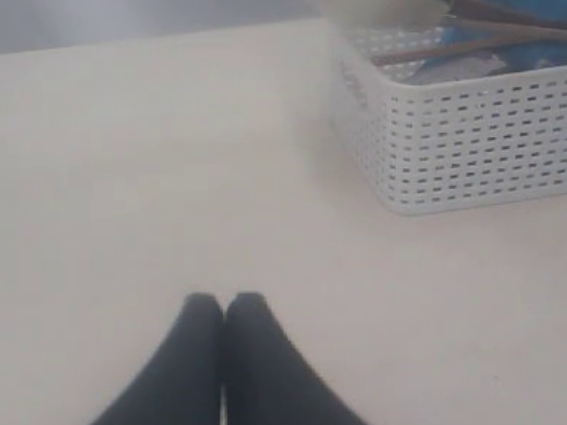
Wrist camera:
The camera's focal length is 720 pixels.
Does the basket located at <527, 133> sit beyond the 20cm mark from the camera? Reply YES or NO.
YES.
